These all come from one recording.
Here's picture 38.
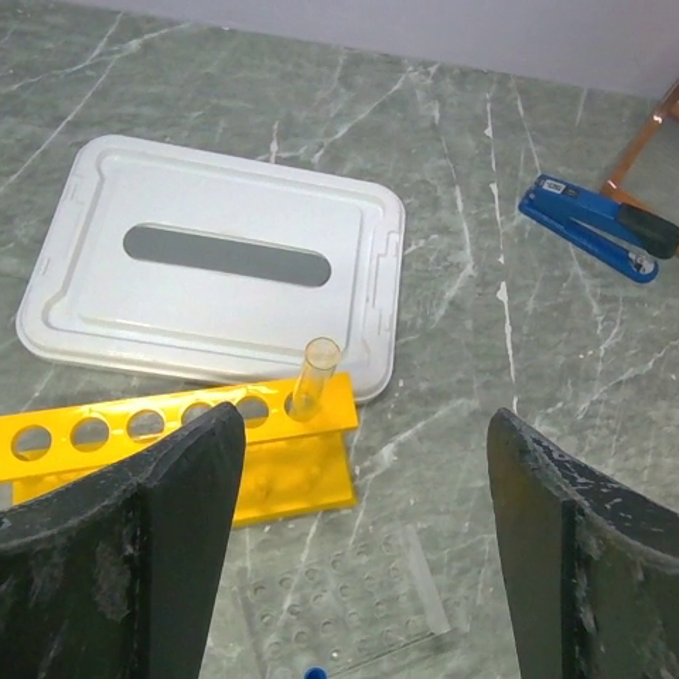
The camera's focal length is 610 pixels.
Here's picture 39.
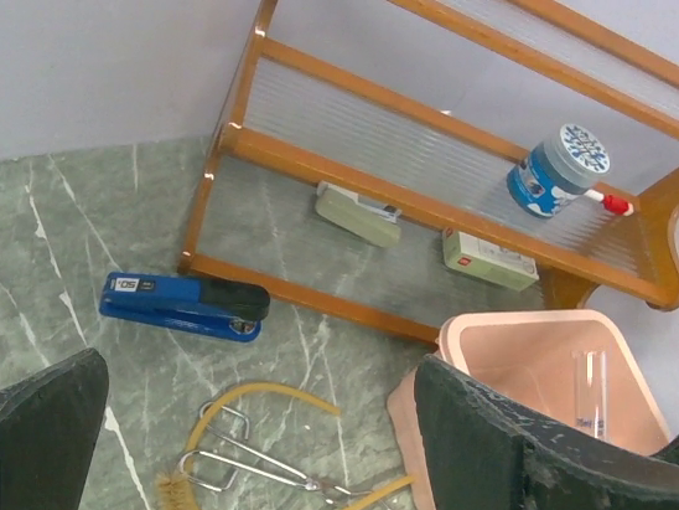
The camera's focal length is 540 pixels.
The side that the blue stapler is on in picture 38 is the right.
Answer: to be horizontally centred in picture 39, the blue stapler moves right.
